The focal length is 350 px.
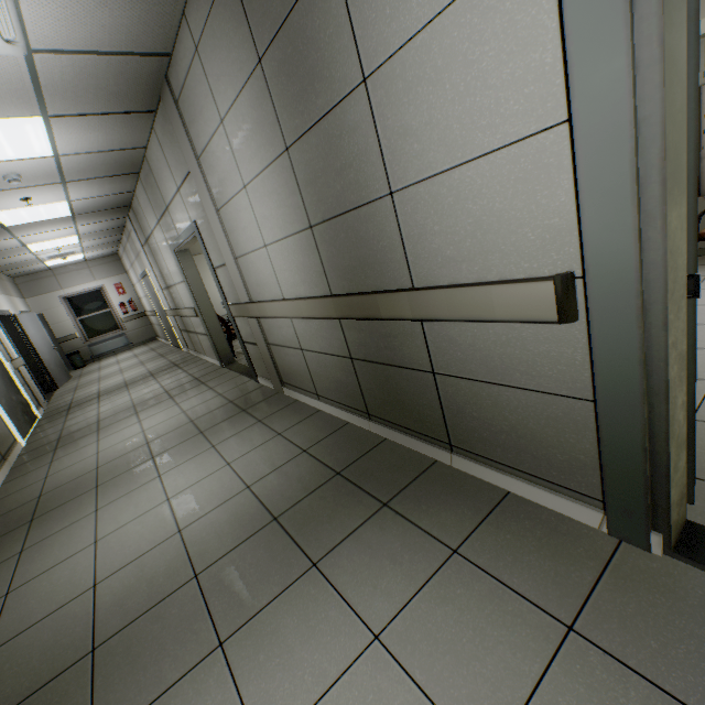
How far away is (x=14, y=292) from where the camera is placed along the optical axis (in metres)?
10.3

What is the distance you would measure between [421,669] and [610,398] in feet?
3.89

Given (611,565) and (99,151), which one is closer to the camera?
(611,565)

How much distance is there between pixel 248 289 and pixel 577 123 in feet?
10.8

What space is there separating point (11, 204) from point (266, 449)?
5527 mm

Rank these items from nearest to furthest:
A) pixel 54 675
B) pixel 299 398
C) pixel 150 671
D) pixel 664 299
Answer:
pixel 664 299 < pixel 150 671 < pixel 54 675 < pixel 299 398

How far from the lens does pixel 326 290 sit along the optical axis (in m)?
2.56

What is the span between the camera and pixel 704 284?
12.2 ft

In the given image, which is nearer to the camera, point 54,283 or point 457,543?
point 457,543

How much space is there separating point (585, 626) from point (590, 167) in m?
1.53

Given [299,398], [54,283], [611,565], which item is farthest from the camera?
[54,283]

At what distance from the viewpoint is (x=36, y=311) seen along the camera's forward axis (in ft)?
37.9

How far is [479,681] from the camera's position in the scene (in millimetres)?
1179

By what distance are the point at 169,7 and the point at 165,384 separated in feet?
17.4

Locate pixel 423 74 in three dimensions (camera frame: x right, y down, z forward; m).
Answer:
(0.28, -1.08, 1.37)

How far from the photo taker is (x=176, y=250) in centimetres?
558

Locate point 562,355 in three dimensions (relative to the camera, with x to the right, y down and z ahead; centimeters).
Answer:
(82, 1, 138)

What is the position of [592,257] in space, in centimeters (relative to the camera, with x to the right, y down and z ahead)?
(78, -31, 115)

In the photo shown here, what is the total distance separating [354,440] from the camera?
2809 mm

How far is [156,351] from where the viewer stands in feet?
34.4

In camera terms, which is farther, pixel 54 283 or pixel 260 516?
pixel 54 283

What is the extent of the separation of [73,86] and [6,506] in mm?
3946

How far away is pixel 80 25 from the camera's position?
238 centimetres
